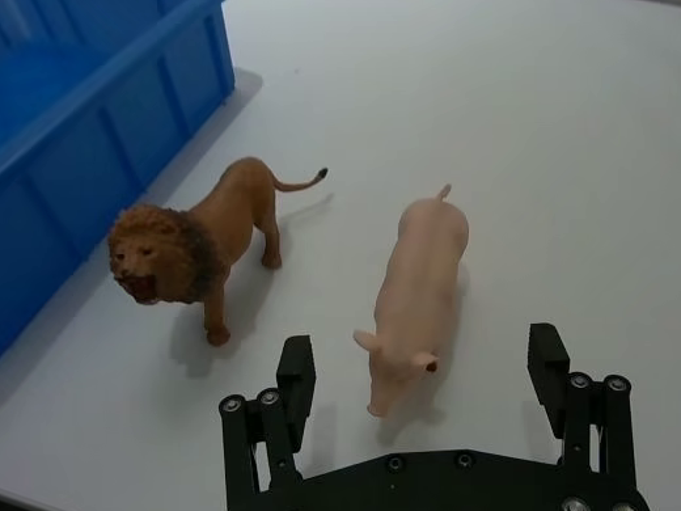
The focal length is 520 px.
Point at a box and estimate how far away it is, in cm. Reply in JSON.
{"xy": [135, 94], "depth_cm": 24.7}
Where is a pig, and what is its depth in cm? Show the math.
Position in the image: (421, 283)
Edge pixels: (371, 415), (456, 207)
Span in pixels = √((456 − 371)² + (415 − 207)²) = 225 px
Actual span ≈ 9.1 cm
Depth = focal length × actual span ÷ span in pixels = 520 × 9.1 ÷ 225 = 21.0 cm
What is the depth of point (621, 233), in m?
0.279
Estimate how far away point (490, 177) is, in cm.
30.3
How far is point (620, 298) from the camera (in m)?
0.250
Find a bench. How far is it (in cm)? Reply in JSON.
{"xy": [644, 160], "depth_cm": 32.0}
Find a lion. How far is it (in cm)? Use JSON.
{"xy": [206, 239], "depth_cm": 18.6}
